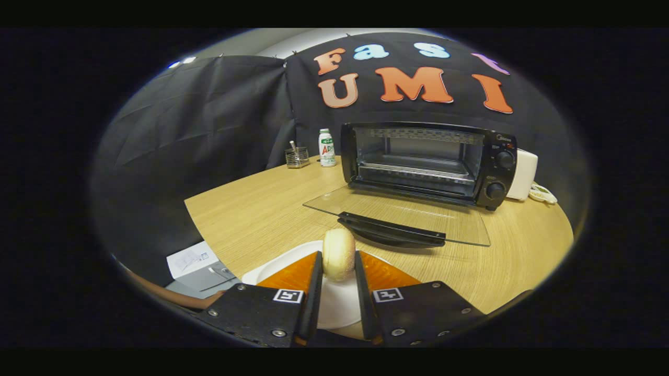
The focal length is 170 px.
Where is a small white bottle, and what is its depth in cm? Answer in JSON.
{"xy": [327, 148], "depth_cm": 73.1}
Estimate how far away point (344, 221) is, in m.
0.255
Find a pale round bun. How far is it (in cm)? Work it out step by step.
Position in the image: (338, 254)
Edges: (322, 254), (354, 254)
Span in the image = 354 - 322 = 32 px
Actual span ≈ 2.6 cm
Depth = focal length * actual span / span in the image = 170 * 2.6 / 32 = 13.8 cm
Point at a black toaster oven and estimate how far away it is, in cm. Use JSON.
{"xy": [428, 162], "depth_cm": 39.2}
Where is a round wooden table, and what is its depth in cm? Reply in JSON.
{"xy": [261, 209], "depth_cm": 40.9}
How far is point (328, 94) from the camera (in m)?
1.031
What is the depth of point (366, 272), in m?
0.103
